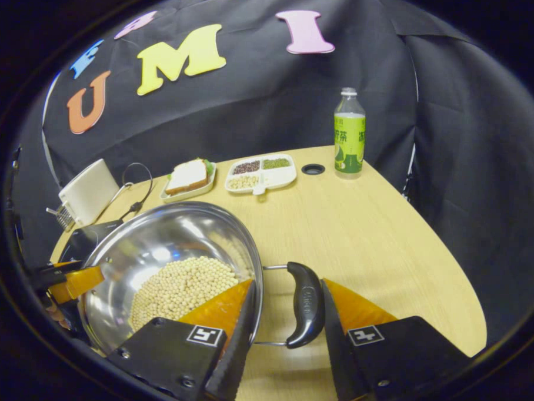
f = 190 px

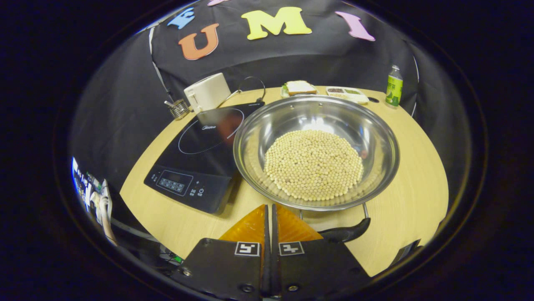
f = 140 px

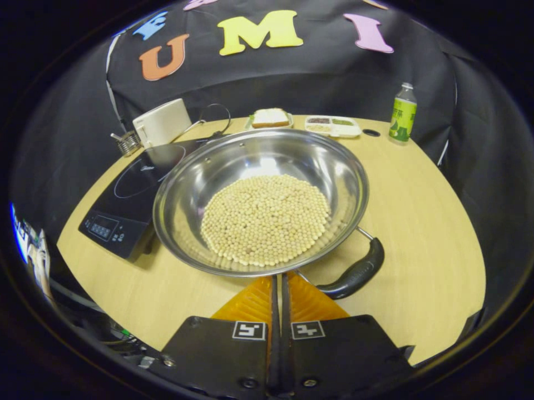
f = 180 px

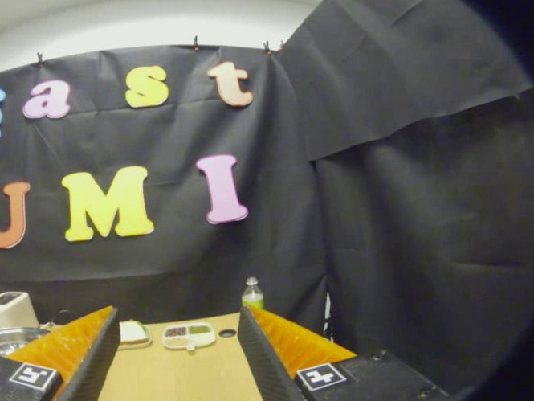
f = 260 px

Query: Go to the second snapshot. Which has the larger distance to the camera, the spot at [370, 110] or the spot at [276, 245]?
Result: The spot at [370, 110].
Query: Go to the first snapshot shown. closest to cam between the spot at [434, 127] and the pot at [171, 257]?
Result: The pot at [171, 257].
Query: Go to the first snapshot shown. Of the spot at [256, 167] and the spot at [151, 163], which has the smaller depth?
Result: The spot at [256, 167].
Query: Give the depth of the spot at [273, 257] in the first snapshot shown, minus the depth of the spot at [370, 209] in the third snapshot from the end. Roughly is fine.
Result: 89 millimetres.
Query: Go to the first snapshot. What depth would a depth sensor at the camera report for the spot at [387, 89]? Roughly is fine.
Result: 496 millimetres.
